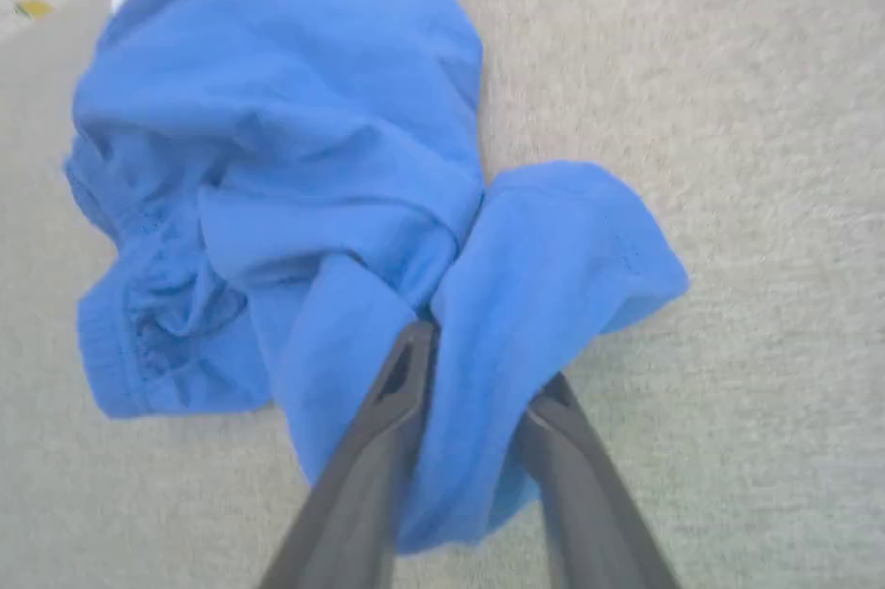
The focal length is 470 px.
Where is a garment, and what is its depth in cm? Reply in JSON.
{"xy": [274, 162], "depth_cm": 15.1}
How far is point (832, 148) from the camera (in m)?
0.14
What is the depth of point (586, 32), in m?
0.17
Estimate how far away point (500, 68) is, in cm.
18.1
